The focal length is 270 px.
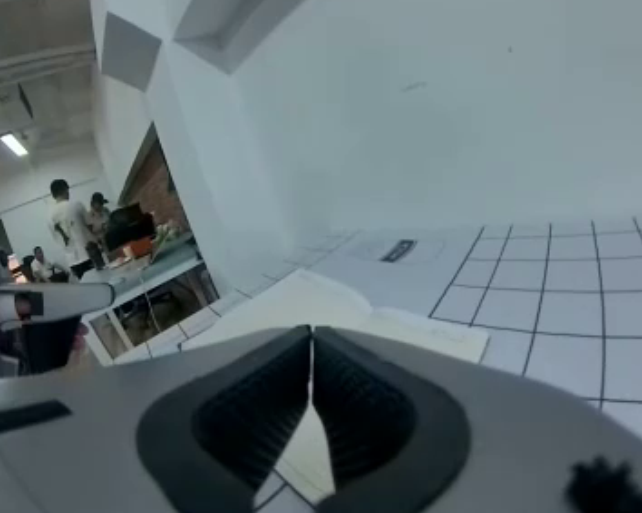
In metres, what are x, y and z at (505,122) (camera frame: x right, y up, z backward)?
(0.299, 0.200, -0.352)

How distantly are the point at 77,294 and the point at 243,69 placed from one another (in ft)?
2.570

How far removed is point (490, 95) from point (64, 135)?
5.831 meters

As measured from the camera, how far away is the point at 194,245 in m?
1.277

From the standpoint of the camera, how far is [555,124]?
30.3 centimetres

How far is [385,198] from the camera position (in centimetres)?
58.9

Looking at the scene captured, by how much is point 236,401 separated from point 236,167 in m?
0.841

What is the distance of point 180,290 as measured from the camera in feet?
9.636

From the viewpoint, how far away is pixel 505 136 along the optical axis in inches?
14.34

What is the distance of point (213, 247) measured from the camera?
3.193 ft

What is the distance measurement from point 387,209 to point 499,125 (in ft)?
0.969

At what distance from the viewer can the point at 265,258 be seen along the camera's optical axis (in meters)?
0.911

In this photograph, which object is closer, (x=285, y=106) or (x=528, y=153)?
(x=528, y=153)

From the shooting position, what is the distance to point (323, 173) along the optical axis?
677 mm

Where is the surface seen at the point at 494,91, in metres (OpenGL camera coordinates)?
(0.280, 0.247, -0.337)

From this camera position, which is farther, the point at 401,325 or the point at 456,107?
the point at 456,107

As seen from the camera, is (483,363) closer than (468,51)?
Yes

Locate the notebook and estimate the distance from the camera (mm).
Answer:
(349, 312), 360 mm
